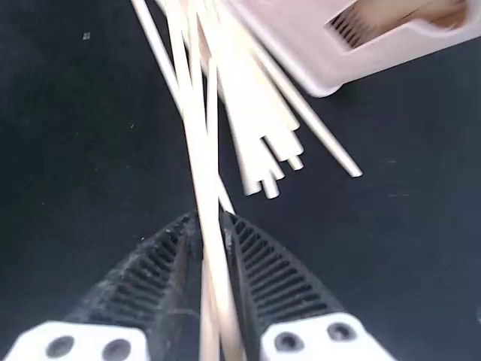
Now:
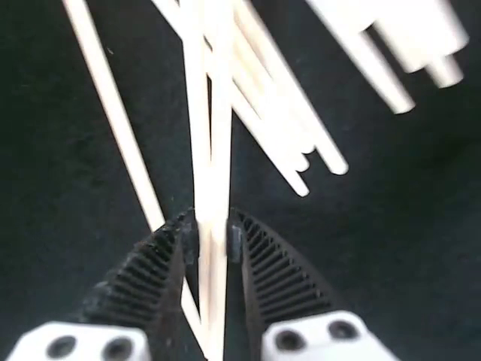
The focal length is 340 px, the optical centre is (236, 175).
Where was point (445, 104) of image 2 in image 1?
[301, 177]
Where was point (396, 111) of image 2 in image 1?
[277, 178]
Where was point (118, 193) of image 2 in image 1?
[117, 207]
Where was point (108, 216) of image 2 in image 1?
[107, 221]
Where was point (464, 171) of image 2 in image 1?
[313, 215]
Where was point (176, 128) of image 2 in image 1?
[161, 171]
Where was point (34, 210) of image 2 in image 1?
[59, 212]
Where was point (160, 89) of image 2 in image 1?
[155, 149]
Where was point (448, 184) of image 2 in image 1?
[305, 221]
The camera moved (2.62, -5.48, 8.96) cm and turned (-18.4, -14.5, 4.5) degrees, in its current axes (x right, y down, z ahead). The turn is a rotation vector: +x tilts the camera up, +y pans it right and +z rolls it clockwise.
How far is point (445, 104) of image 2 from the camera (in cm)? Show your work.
Match in image 1: (301, 177)
Lens distortion: small
Without the rotation = (301, 177) rotated by (18.4, 14.5, -4.5) degrees = (400, 49)
Shift in y = 49 - 104 = -55 px
Pixels from centre = 49 - 175 = -126 px
Depth = (focal length * move down - pixels from centre * move ahead) / shift = (340 * (-5.48) - (-126) * 8.96) / (-55) = (-1863.2 - (-1128.96)) / (-55) = -734.24 / (-55) = 13.3 cm
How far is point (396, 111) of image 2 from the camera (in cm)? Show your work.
Match in image 1: (277, 178)
Lens distortion: small
Without the rotation = (277, 178) rotated by (18.4, 14.5, -4.5) degrees = (370, 53)
Shift in y = 53 - 111 = -58 px
Pixels from centre = 53 - 175 = -122 px
Depth = (focal length * move down - pixels from centre * move ahead) / shift = (340 * (-5.48) - (-122) * 8.96) / (-58) = (-1863.2 - (-1093.12)) / (-58) = -770.08 / (-58) = 13.3 cm
